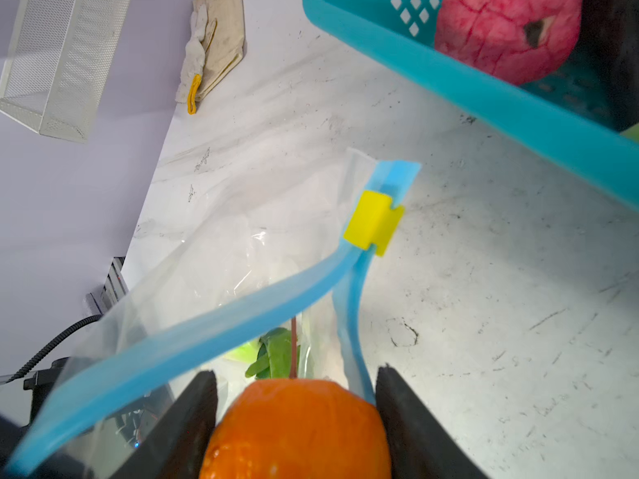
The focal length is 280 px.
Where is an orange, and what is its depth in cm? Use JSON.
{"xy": [297, 428], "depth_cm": 6.9}
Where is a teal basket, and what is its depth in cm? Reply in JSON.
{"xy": [554, 113], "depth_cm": 8.9}
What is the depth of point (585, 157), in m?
0.083
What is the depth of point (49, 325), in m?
0.607
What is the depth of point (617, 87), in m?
0.134
